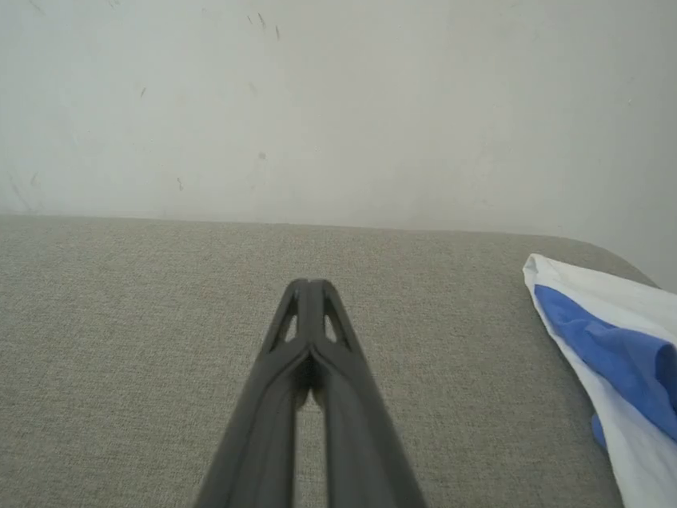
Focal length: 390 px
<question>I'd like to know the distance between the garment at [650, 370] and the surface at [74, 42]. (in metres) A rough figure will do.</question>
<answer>They're about 0.62 metres apart.</answer>
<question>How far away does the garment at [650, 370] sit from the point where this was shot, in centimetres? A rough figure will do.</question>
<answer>I'd say 21 centimetres.</answer>
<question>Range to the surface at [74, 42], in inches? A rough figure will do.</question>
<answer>Somewhere near 17 inches.</answer>
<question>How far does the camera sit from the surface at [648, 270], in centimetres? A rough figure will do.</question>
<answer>62 centimetres or so.</answer>
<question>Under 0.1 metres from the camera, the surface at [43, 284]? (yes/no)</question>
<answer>no</answer>
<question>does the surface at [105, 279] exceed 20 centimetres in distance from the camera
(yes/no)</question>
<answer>yes</answer>
